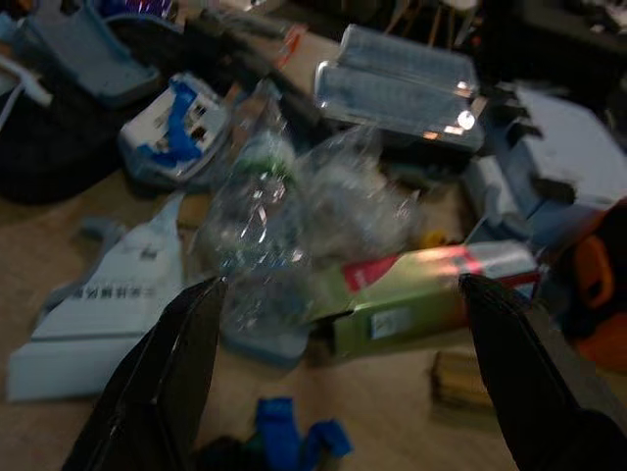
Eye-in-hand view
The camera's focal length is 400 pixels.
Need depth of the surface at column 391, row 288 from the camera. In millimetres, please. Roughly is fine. approx. 237 mm
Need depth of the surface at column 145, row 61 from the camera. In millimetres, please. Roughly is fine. approx. 318 mm
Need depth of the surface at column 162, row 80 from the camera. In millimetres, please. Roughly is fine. approx. 316 mm
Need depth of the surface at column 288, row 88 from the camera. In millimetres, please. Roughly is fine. approx. 310 mm
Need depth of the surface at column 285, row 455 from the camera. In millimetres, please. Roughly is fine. approx. 178 mm
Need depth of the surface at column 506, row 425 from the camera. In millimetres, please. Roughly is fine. approx. 81 mm
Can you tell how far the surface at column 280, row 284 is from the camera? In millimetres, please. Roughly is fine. approx. 210 mm
